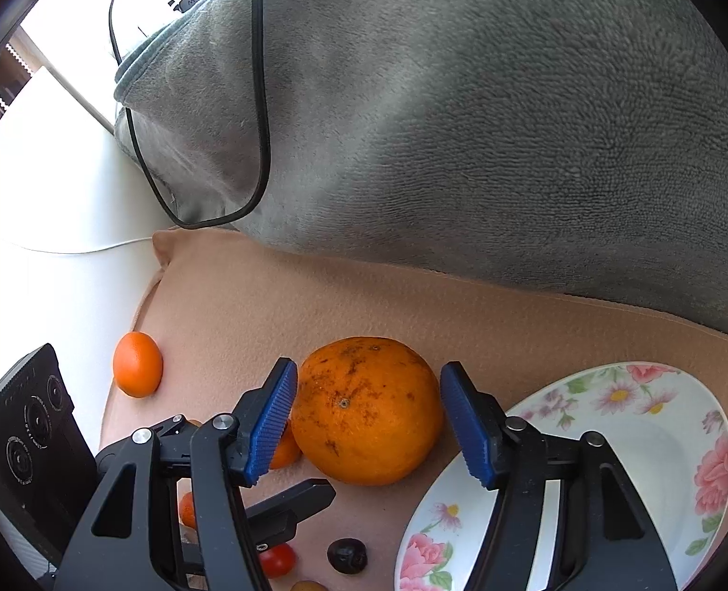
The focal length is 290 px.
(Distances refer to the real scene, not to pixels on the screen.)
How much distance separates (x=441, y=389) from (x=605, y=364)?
89mm

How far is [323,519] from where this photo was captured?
0.448ft

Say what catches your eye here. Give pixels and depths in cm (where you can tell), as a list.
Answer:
- peach cloth (316, 305): 20.5 cm
- floral plate (647, 446)

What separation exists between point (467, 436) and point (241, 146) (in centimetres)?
16.3

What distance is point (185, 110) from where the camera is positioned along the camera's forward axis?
0.106 m

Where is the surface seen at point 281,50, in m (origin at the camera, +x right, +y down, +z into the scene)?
(-0.027, -0.080, 0.067)

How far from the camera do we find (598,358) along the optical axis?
0.108 meters

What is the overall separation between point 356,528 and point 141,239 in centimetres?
42.0

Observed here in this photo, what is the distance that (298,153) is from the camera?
112 millimetres

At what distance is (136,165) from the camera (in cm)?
27.6

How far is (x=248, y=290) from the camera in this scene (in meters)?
0.246

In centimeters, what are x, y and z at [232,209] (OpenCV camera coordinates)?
(-12.8, -8.2, 25.3)

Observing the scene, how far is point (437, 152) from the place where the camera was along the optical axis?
70 millimetres

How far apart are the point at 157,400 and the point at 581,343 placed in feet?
1.230

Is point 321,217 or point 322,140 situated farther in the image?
point 321,217

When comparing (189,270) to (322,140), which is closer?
(322,140)

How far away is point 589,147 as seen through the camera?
45 mm

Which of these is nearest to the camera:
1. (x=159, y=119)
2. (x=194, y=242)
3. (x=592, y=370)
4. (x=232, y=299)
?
(x=592, y=370)
